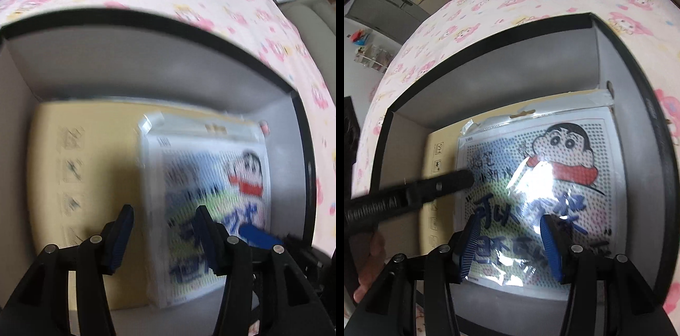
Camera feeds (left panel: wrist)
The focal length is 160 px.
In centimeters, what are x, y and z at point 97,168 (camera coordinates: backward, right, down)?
(-12.7, -6.0, 0.1)

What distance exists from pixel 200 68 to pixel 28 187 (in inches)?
7.56

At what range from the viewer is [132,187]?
0.434 ft

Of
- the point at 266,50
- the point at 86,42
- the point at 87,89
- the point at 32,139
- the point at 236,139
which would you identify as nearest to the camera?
the point at 86,42

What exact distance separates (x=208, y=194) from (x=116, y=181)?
8.5 cm

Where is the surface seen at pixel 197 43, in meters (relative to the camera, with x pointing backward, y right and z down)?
(-0.100, 0.025, -0.100)

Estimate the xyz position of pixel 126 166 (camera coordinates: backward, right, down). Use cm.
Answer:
(-13.4, -3.5, -0.2)

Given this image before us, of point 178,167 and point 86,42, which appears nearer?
point 86,42

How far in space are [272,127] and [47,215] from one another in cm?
29.0

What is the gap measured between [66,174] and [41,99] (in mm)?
96

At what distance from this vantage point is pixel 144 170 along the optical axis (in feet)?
0.43

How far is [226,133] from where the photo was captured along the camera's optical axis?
168 millimetres

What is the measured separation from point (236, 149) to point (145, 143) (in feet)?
0.33

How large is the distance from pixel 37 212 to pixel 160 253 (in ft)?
0.37

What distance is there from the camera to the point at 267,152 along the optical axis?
20.6 centimetres

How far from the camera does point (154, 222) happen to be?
0.13 metres

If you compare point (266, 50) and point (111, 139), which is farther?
point (266, 50)

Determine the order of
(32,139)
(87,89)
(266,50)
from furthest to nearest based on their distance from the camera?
(266,50) > (87,89) > (32,139)

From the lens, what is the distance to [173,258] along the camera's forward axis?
130mm

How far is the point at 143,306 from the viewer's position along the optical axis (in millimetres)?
116

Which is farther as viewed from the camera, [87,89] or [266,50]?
[266,50]

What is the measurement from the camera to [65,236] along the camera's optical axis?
10.7cm

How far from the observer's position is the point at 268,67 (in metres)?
0.12
